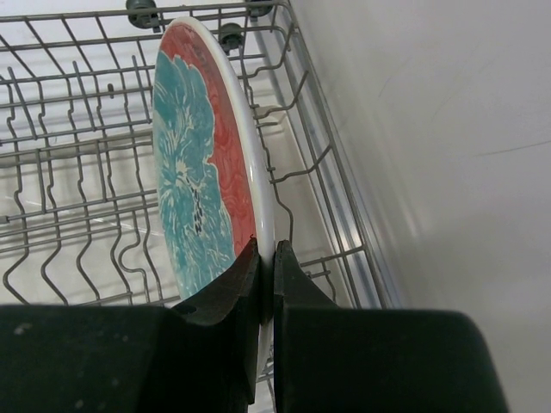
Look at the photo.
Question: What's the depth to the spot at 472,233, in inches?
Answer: 12.2

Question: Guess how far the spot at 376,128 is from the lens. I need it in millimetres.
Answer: 424

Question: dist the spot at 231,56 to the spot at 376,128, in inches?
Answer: 7.9

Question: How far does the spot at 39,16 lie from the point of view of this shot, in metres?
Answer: 0.301

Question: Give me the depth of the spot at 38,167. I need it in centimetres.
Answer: 34.9

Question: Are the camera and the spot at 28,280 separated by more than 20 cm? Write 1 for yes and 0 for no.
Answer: 1

